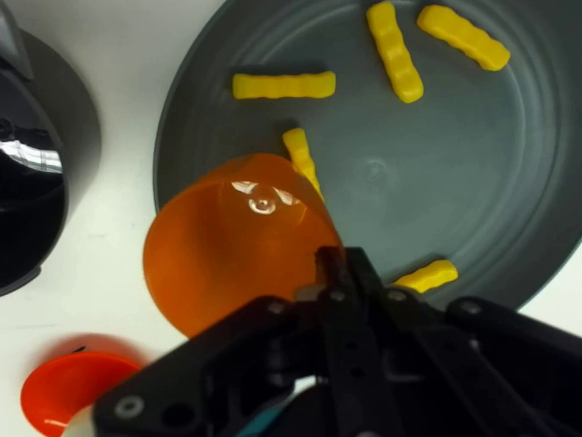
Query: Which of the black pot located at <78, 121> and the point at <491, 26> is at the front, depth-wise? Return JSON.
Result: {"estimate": "black pot located at <78, 121>"}
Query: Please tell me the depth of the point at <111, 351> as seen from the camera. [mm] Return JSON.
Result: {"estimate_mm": 303}
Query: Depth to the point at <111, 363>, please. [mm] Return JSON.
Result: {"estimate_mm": 299}
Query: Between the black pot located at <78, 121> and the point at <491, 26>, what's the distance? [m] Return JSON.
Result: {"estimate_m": 0.217}
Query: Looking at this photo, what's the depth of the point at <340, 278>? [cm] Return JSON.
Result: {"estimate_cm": 14.2}
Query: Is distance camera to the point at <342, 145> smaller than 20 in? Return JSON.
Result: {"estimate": true}
